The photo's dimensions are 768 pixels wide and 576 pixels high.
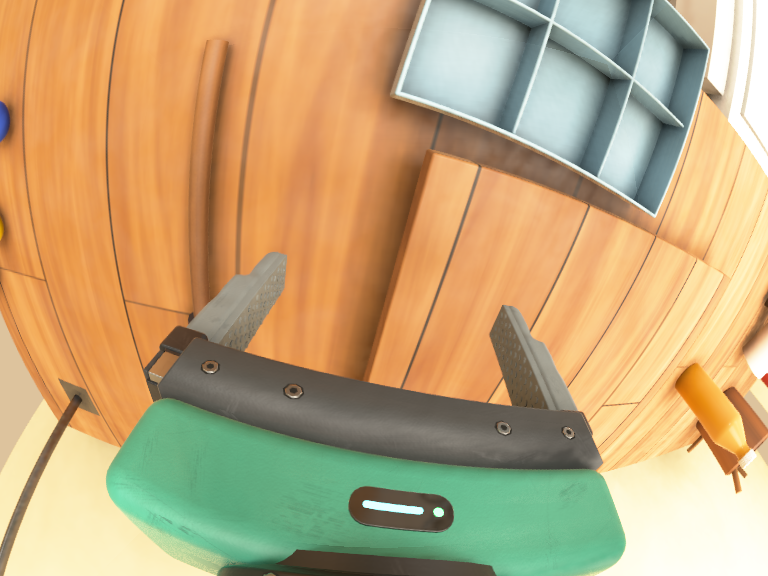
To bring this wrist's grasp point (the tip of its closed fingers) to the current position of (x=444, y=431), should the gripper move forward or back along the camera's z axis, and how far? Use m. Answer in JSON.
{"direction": "back", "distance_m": 0.096}

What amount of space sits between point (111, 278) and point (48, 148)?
146mm

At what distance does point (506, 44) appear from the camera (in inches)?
6.85

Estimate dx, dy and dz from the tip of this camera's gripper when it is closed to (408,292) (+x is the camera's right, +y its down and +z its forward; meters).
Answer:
(0.012, -0.001, 0.058)

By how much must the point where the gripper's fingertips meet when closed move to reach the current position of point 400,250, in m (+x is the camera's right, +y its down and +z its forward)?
(0.006, -0.029, 0.056)

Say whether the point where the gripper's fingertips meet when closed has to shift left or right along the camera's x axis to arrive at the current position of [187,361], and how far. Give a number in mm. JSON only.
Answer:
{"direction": "left", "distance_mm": 51}

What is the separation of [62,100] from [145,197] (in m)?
0.134

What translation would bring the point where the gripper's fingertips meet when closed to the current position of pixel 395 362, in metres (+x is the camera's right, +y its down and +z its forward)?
(0.004, 0.054, 0.091)

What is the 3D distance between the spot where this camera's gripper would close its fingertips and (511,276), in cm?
10.4

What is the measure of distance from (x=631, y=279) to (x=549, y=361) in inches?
7.38

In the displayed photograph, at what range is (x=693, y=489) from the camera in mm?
588

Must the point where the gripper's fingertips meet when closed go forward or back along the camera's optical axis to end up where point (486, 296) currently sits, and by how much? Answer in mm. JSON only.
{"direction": "forward", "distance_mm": 65}

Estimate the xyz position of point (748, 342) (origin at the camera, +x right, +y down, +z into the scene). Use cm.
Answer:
(81.1, 12.1, 40.2)

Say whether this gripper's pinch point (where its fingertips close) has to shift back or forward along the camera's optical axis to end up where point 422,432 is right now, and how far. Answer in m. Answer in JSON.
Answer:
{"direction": "back", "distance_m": 0.098}

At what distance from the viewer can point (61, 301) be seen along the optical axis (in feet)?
0.823

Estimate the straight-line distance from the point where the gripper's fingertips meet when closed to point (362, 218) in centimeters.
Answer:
9.6

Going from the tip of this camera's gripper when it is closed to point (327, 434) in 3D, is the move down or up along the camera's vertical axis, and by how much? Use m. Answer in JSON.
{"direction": "down", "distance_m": 0.025}

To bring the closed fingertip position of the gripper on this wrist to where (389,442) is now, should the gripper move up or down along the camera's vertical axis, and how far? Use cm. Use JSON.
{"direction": "down", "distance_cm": 2.8}

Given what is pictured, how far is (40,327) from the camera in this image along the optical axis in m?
0.266

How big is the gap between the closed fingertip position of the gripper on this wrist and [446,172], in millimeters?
80
